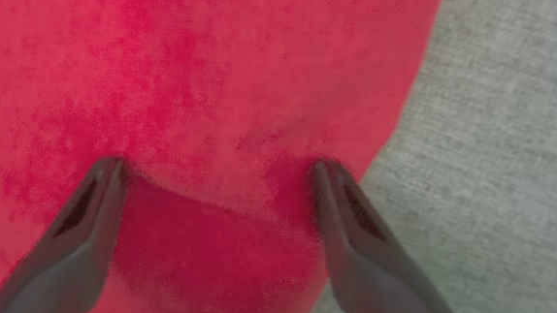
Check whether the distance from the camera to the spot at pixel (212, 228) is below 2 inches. No
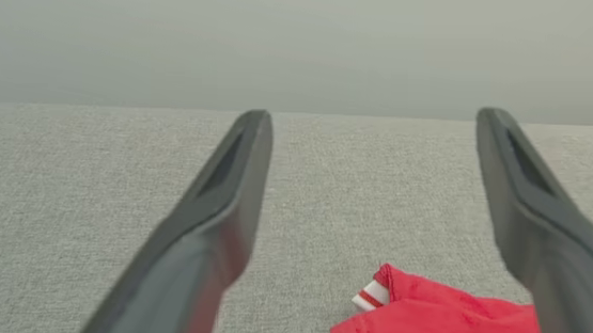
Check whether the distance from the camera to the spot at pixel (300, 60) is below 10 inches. No
